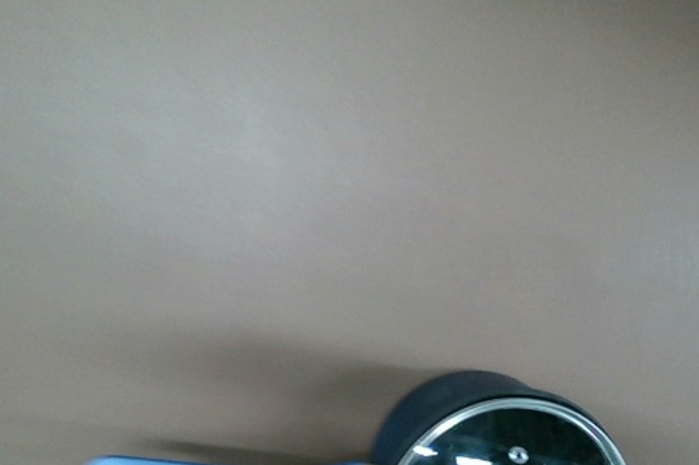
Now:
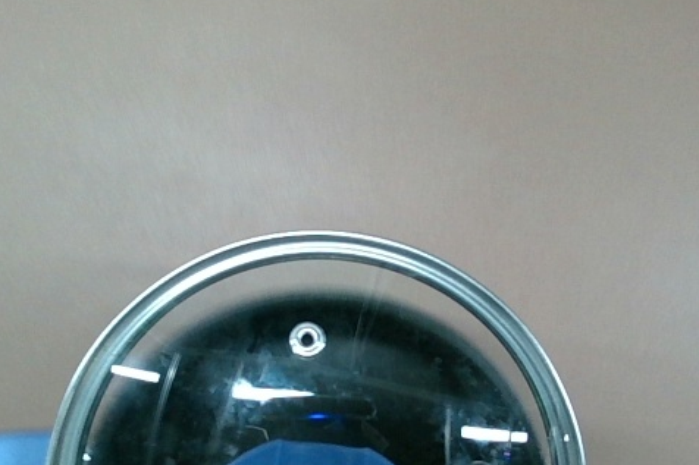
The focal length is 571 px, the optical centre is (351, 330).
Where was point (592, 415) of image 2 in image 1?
[633, 436]
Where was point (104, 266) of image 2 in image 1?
[338, 341]
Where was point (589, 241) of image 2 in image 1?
[640, 328]
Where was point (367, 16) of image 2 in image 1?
[515, 183]
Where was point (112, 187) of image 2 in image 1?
[346, 290]
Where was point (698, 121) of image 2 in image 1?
out of view
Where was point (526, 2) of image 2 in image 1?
[614, 175]
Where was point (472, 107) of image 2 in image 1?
[575, 243]
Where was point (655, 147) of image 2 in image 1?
[686, 269]
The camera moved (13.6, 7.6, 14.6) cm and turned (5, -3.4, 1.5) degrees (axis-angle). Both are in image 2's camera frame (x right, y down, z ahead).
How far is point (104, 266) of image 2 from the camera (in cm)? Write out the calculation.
Same point in image 1: (338, 341)
Lens distortion: small
Corrected for the turn = (338, 341) rotated by (-5, 3.4, -1.5) degrees = (373, 391)
Disparity in x = 373 - 104 = 269 px
Pixels from centre = 373 - 351 = 22 px
Depth = (focal length * move right - pixels from centre * move ahead) / disparity = (571 * 13.6 - 22 * 14.6) / 269 = (7765.6 - 321.2) / 269 = 7444.4 / 269 = 27.7 cm
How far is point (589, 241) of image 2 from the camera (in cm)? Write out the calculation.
Same point in image 1: (640, 328)
Lens distortion: small
Corrected for the turn = (640, 328) rotated by (-5, 3.4, -1.5) degrees = (685, 370)
Disparity in y = 370 - 241 = 129 px
Pixels from centre = 370 - 330 = 40 px
Depth = (focal length * move down - pixels from centre * move ahead) / disparity = (571 * 7.6 - 40 * 14.6) / 129 = (4339.6 - 584) / 129 = 3755.6 / 129 = 29.1 cm
